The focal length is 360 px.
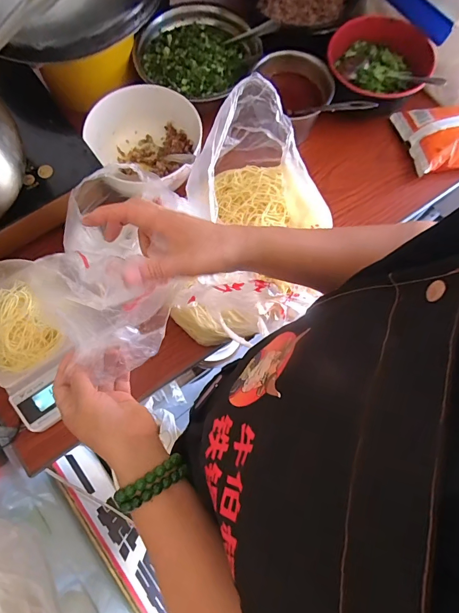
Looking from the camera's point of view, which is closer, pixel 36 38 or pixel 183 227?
pixel 183 227

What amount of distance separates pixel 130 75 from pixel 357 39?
0.40 metres

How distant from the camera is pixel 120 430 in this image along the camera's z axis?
305 millimetres

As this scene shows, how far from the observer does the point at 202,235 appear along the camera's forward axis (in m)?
0.34

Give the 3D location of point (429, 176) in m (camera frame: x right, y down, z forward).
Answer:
(0.326, -0.205, 0.686)

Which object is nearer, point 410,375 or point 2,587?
point 410,375

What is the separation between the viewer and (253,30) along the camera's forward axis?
692mm

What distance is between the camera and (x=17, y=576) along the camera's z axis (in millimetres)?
256

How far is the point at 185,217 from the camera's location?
35.1cm

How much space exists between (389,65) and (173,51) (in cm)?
36.7

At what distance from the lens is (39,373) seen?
469mm

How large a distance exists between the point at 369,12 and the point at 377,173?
0.28 meters

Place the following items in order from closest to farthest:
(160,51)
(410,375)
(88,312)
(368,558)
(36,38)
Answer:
1. (368,558)
2. (410,375)
3. (88,312)
4. (36,38)
5. (160,51)

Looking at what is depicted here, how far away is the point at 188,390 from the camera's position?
43.98 inches

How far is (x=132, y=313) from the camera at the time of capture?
1.225 feet

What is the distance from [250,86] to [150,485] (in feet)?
1.49

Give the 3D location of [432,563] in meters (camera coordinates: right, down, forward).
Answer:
(0.081, 0.106, 0.144)

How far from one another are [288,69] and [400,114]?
0.688 feet

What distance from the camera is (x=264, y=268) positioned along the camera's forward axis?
37.9 centimetres

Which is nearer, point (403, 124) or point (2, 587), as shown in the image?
point (2, 587)

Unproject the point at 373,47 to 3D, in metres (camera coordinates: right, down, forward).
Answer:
(0.233, -0.431, 0.714)

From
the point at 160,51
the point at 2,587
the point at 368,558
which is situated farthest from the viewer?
the point at 160,51

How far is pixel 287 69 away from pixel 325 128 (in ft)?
0.38
